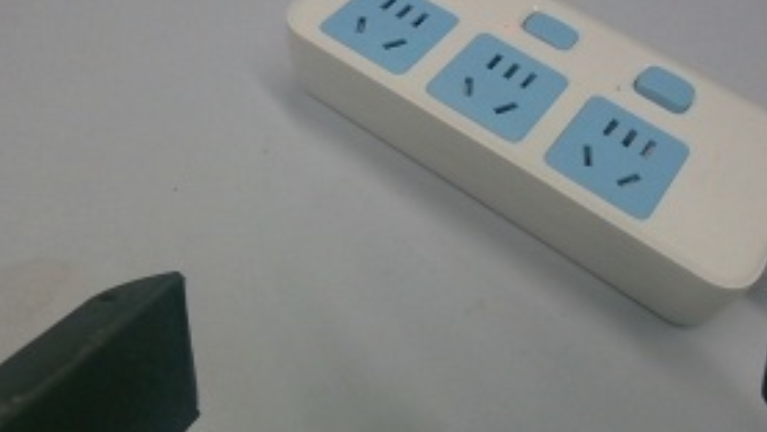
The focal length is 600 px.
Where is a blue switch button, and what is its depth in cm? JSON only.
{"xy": [660, 84], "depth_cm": 18.8}
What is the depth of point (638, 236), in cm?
16.5
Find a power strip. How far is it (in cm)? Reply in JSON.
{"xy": [591, 139], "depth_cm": 17.8}
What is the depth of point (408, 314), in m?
0.179
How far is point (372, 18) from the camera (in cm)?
19.6
